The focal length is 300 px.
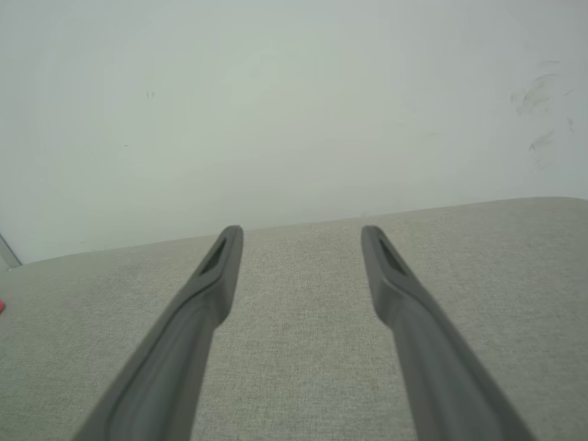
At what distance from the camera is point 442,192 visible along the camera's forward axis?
629 millimetres

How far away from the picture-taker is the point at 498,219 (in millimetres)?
390

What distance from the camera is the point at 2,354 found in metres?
0.339

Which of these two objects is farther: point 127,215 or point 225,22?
point 127,215

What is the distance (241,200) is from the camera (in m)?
0.705

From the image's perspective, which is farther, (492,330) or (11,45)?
(11,45)

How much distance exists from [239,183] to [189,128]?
0.157m

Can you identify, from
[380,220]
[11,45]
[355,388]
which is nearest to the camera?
[355,388]

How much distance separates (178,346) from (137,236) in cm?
83.3

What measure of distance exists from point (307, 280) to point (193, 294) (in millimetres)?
272

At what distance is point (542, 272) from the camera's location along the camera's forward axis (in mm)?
287

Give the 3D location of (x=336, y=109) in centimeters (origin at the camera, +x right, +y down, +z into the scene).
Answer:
(8.4, -21.9, 58.1)

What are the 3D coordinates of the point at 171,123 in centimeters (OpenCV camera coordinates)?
(-26.6, -21.1, 64.1)

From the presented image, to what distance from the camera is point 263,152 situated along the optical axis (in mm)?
642

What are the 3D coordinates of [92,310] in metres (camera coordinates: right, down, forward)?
(-0.259, 0.115, 0.379)

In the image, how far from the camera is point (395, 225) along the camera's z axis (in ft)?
1.381

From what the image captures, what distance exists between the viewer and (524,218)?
1.251ft

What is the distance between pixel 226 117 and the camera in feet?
2.032

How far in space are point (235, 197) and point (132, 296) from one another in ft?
1.169

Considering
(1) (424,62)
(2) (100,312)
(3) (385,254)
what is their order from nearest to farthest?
(3) (385,254)
(2) (100,312)
(1) (424,62)

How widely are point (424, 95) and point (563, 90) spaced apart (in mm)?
245

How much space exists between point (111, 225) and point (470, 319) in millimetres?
844

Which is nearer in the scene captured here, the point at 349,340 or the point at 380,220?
the point at 349,340
